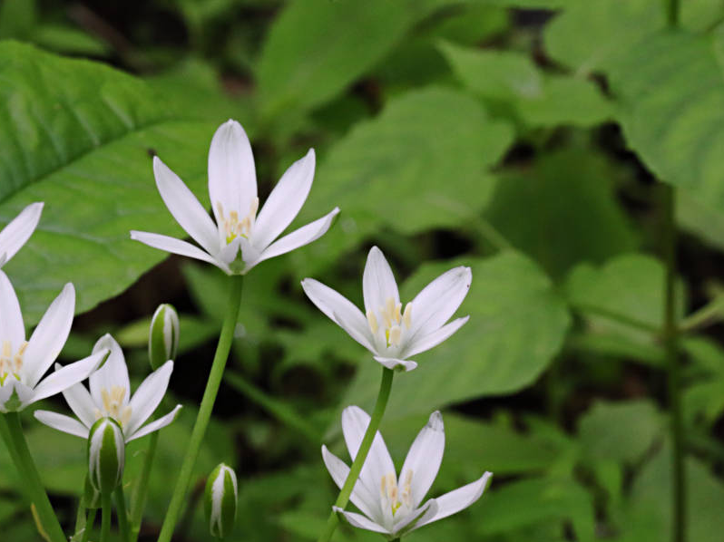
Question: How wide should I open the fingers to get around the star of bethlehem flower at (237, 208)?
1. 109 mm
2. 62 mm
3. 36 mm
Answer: 3

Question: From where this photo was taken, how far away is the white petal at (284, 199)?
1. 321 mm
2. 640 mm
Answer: 1

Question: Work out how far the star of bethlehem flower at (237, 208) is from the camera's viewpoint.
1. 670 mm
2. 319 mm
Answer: 2

